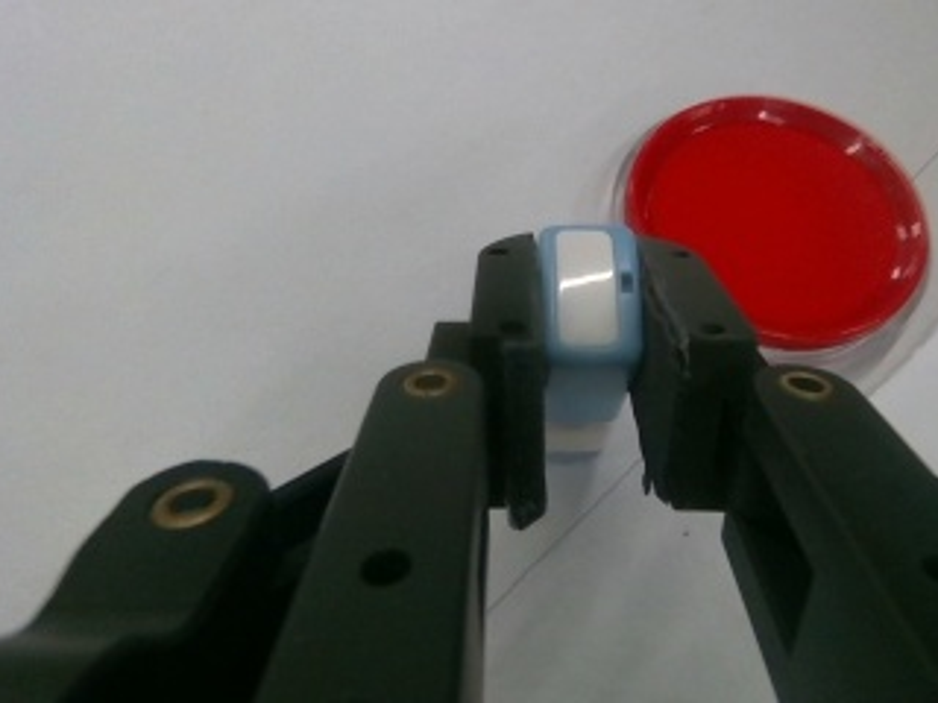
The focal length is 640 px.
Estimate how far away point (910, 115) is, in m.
0.195
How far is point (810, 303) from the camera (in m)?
0.147
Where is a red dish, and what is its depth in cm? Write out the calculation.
Position in the image: (766, 186)
Endpoints: (675, 115), (896, 311)
Apparent span = √((896 − 675)² + (311 − 115)²) = 295 px
Actual span ≈ 7.4 cm
Depth = focal length × actual span ÷ apparent span = 640 × 7.4 ÷ 295 = 16.1 cm
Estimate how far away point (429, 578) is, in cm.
5.2
